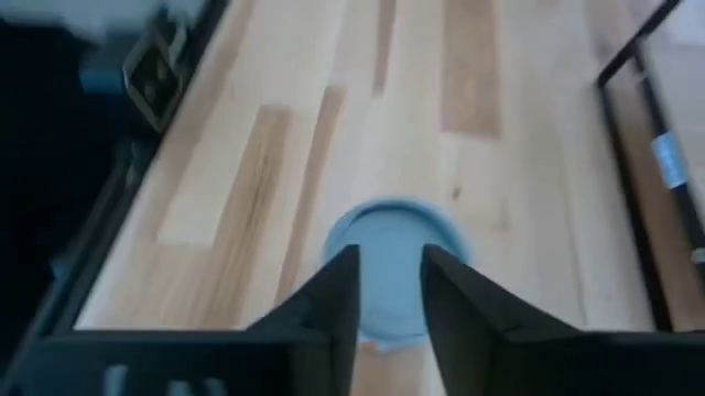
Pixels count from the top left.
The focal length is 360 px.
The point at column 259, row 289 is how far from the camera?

Maybe 19.8cm.

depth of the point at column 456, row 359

It's roughly 7.8cm from the lens.

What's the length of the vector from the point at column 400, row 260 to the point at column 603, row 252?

About 14.8cm, straight-line.

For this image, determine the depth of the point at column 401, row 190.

It's about 23.3cm away.

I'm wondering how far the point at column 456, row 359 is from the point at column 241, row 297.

It comes to 14.6cm.

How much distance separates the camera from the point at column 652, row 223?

It's 22.6cm away.

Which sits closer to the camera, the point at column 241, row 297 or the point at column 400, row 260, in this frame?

The point at column 400, row 260, it seems.

